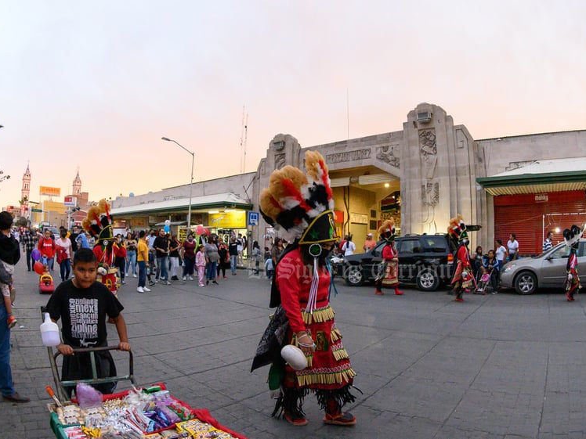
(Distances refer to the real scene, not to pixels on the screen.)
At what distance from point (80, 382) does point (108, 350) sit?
10.5 inches

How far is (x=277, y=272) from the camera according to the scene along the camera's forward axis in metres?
3.41

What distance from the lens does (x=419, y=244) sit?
45.1 ft

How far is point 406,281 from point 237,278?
22.8 ft

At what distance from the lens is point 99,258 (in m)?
8.93

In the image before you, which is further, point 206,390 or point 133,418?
point 206,390

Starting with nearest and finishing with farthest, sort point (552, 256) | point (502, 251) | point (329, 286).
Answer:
point (329, 286) < point (552, 256) < point (502, 251)

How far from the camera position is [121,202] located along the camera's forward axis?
46.9 metres

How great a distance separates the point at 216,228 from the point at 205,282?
16888mm

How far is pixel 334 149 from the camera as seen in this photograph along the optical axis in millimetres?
24336

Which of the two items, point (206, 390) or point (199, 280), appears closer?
point (206, 390)

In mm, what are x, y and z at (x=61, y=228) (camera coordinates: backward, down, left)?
(-12643, 271, 7254)

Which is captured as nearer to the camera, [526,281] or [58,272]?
[526,281]

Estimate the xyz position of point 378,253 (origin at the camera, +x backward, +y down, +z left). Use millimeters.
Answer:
(-14018, 1181, -2979)

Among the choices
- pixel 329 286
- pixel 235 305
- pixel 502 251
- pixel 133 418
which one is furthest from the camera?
pixel 502 251

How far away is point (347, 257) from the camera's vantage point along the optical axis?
14700mm

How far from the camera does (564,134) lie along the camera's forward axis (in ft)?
57.1

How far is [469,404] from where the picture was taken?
13.0 ft

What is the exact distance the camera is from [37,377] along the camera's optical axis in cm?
461

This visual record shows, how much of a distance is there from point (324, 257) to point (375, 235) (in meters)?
25.8

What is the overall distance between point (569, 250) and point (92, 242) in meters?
16.9

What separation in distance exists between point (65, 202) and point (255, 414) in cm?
5863

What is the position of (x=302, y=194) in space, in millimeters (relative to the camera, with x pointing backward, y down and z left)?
(-3546, -221, -80)
